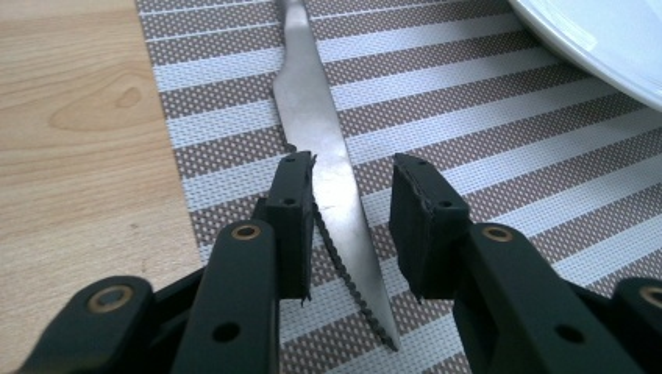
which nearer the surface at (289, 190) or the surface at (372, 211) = the surface at (289, 190)
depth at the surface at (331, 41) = 0.139 m
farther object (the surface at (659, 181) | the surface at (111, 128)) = the surface at (659, 181)
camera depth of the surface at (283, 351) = 0.095 m
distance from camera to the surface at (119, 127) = 0.110 m
